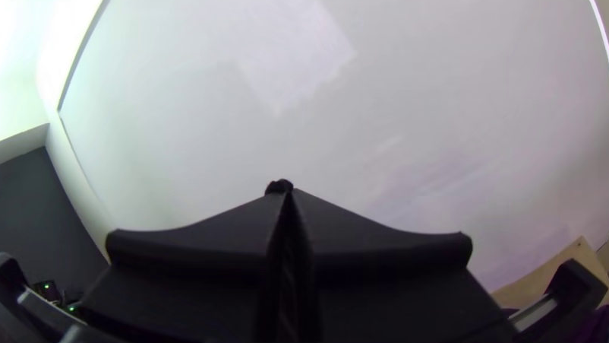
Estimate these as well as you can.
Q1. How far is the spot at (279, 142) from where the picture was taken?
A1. 0.563m

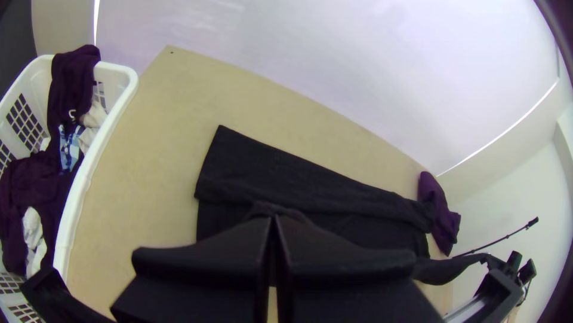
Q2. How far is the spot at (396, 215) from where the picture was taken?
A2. 0.441m

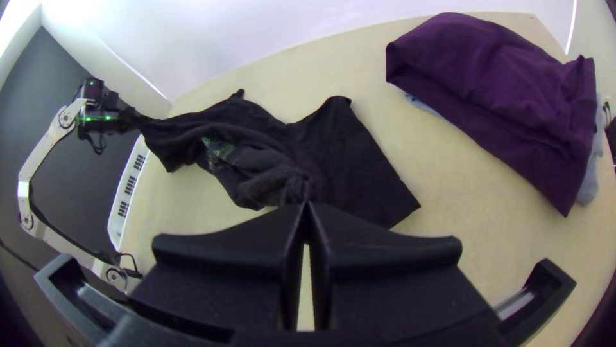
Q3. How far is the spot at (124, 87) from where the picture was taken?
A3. 1.054m

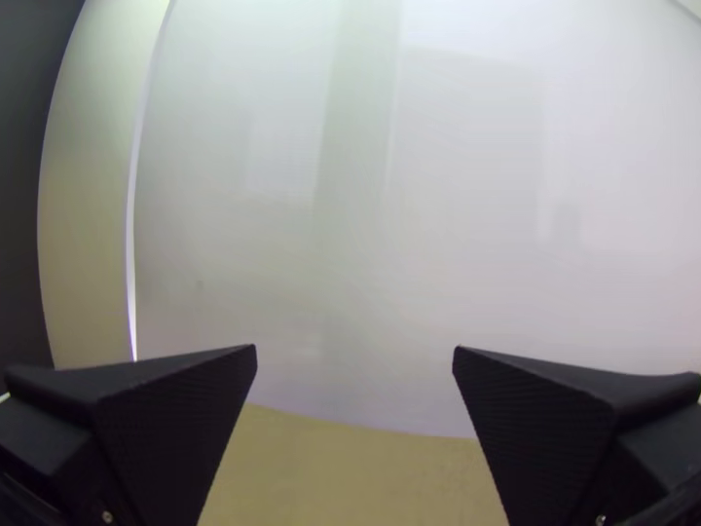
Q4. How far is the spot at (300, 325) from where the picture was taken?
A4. 0.671m

